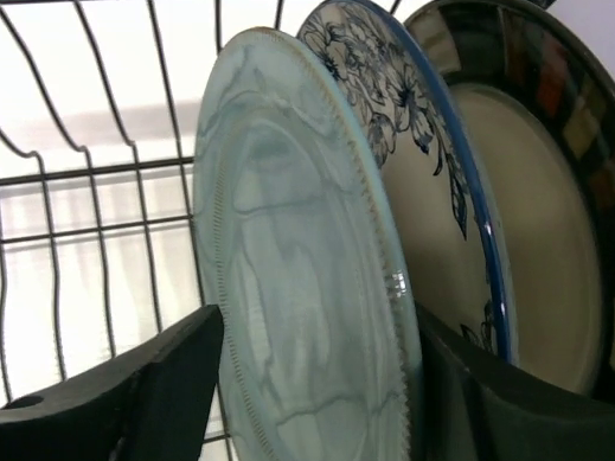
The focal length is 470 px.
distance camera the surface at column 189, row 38 342mm
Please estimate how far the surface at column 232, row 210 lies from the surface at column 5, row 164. 178mm
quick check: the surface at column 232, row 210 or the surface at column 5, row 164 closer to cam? the surface at column 232, row 210
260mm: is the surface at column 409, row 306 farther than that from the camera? no
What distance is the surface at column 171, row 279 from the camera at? 304mm
